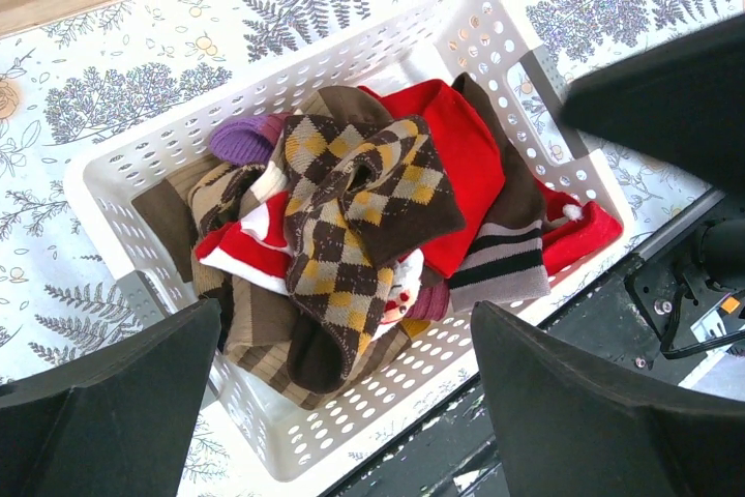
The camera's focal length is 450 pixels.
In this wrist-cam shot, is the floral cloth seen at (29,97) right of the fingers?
No

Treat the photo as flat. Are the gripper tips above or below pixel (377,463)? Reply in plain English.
The gripper tips appear above pixel (377,463) in the photo.

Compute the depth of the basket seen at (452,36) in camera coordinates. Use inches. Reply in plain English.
About 13.5 inches.

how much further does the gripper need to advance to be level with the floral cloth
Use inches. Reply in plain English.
Roughly 7.4 inches.

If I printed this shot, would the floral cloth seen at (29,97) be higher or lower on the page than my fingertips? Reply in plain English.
In the shot, the floral cloth seen at (29,97) appears higher than the fingertips.

